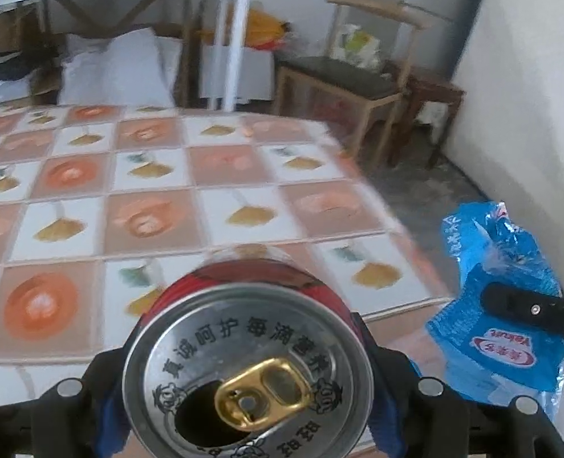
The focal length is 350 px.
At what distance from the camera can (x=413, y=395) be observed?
73 millimetres

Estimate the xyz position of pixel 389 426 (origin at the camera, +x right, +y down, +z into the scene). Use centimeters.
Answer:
(2.7, 4.7, 7.1)

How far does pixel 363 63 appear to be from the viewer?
1.74 metres

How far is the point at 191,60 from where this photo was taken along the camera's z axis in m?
1.52

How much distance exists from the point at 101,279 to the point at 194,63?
1.56 m

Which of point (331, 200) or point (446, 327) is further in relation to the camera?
point (331, 200)

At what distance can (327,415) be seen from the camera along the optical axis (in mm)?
79

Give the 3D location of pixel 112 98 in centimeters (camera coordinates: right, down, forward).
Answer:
(-69.6, -54.8, 126.4)

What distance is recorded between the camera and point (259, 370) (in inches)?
3.05

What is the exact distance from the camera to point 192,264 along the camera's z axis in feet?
0.96

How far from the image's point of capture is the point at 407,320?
0.929 ft

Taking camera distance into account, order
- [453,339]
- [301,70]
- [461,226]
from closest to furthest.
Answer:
[453,339], [461,226], [301,70]

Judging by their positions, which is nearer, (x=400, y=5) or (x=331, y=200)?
(x=331, y=200)

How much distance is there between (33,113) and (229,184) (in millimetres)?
419

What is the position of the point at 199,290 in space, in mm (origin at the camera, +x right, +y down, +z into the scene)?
(-20, 15, 82)

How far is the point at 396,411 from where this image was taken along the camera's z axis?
7.1 cm

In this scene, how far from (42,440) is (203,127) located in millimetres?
496

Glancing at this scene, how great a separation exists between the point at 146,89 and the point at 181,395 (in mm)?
1517

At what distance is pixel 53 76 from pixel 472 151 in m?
1.95

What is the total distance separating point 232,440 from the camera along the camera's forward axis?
7.6 cm

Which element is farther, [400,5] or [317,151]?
[400,5]

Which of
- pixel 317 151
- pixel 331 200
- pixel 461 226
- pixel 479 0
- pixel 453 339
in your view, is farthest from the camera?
pixel 479 0
